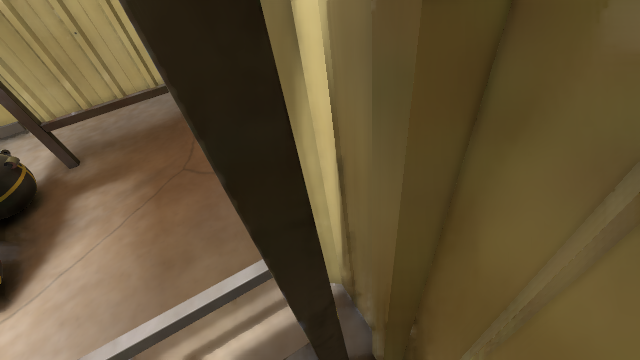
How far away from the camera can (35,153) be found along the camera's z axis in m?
1.222

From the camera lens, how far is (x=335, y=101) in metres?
0.229

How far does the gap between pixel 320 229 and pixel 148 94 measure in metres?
1.023

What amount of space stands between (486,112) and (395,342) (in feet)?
1.130

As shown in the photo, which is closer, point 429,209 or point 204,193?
point 429,209

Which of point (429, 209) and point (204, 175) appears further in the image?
point (204, 175)

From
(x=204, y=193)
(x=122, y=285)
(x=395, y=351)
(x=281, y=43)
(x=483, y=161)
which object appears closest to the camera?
(x=483, y=161)

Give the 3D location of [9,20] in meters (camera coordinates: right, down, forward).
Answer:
(-1.403, -0.720, 1.203)

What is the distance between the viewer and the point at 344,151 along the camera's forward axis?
25.9cm

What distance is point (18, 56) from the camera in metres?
1.293

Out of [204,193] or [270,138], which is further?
[204,193]

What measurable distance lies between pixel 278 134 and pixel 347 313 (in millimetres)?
528

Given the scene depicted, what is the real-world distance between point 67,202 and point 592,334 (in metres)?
1.290

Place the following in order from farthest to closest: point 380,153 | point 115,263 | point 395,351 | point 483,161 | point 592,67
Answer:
1. point 115,263
2. point 395,351
3. point 380,153
4. point 483,161
5. point 592,67

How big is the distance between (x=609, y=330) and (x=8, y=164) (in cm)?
133.2

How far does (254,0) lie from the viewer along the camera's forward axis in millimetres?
79

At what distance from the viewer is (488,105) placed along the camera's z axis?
0.355ft

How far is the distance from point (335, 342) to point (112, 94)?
6.178 feet

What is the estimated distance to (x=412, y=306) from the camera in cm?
26.4

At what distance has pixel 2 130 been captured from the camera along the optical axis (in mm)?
1340

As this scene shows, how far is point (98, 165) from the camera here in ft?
3.527

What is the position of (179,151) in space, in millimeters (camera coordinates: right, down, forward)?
(-563, -114, 1067)

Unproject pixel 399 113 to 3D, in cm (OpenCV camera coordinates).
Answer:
(3.7, -3.1, 12.5)
